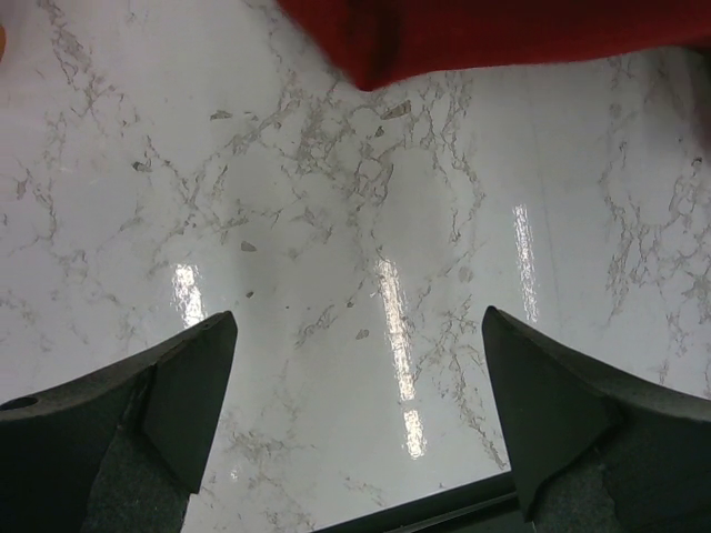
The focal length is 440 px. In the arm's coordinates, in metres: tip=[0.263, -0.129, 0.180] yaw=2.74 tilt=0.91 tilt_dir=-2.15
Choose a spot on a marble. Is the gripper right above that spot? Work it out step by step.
Marble: at (196, 171)
Going straight down, the gripper lands at: (309, 297)
Error right in the image ≈ -0.077 m
Error up in the image ≈ 0.087 m
Image right, in the arm's axes = (cos(yaw), sin(yaw)) = (cos(2.74), sin(2.74)) = (-0.920, 0.391)
Image up, in the arm's axes = (-sin(yaw), cos(yaw)) = (-0.391, -0.920)
Move = error right · image right + error up · image up = -0.077 · (-0.920, 0.391) + 0.087 · (-0.391, -0.920) = (0.037, -0.110) m
New position = tip + move = (0.263, -0.129) + (0.037, -0.110) = (0.300, -0.239) m
Distance to move = √(0.037² + (-0.110)²) = 0.116 m
Lined up (within 0.02 m)? 0.116 ≥ 0.02, so no
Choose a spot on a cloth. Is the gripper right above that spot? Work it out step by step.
Cloth: at (386, 41)
Going straight down, the gripper lands at: (309, 297)
Error right in the image ≈ 0.052 m
Error up in the image ≈ 0.181 m
Image right, in the arm's axes = (cos(yaw), sin(yaw)) = (cos(2.74), sin(2.74)) = (-0.920, 0.391)
Image up, in the arm's axes = (-sin(yaw), cos(yaw)) = (-0.391, -0.920)
Move = error right · image right + error up · image up = 0.052 · (-0.920, 0.391) + 0.181 · (-0.391, -0.920) = (-0.119, -0.146) m
New position = tip + move = (0.263, -0.129) + (-0.119, -0.146) = (0.144, -0.275) m
Distance to move = √((-0.119)² + (-0.146)²) = 0.188 m
Lined up (within 0.02 m)? 0.188 ≥ 0.02, so no
